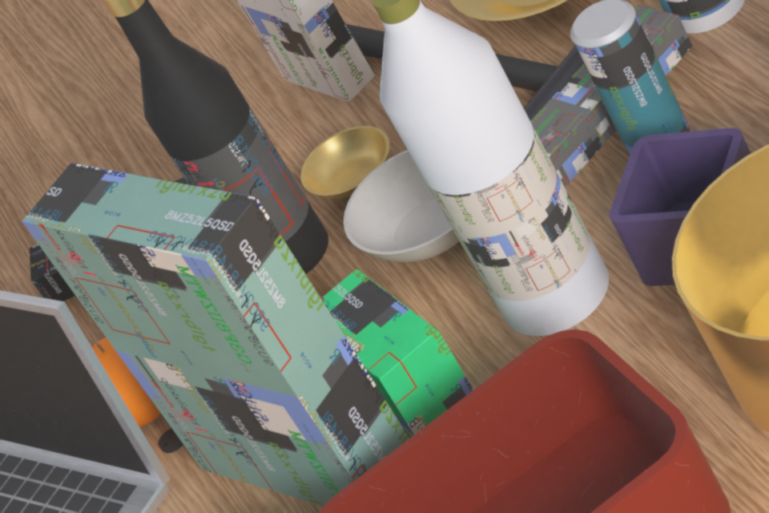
**Question:** How far back from the lens is the bottle at (215,129) in metres? Number only.
**Answer:** 1.95

**Question:** How far back from the lens is the box at (218,329) in metres? Number only.
**Answer:** 1.71

**Question:** How far back from the lens is the can at (626,72) in metres? Number only.
**Answer:** 1.90

**Question:** How far back from the lens is the spot at (697,253) in metres? Number only.
**Answer:** 1.74

**Question:** How far back from the lens is the spot at (646,258) in metres? Number only.
**Answer:** 1.84

**Question:** How far back from the lens is the spot at (389,127) in metres? Number only.
**Answer:** 2.14

